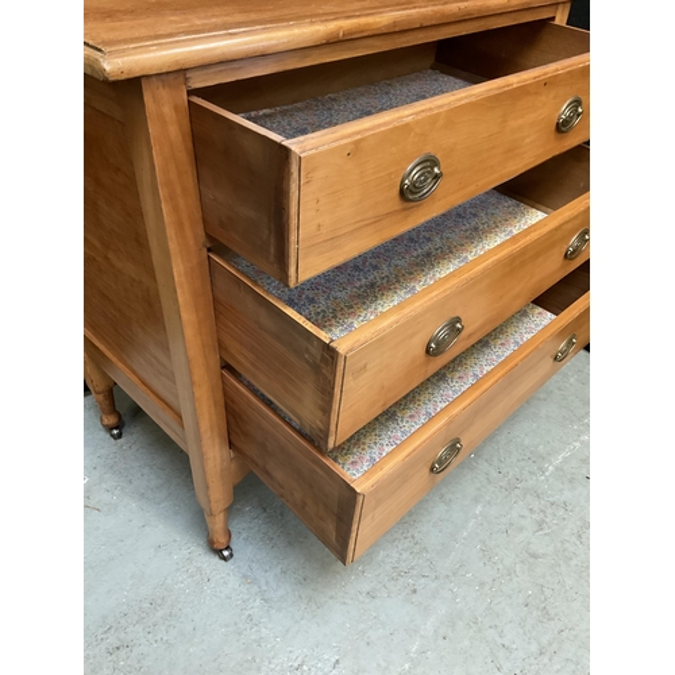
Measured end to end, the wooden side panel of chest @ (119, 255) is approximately 2.0 feet.
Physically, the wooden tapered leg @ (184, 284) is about 2.5 feet in length.
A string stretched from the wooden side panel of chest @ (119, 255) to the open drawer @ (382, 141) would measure 1.8 feet.
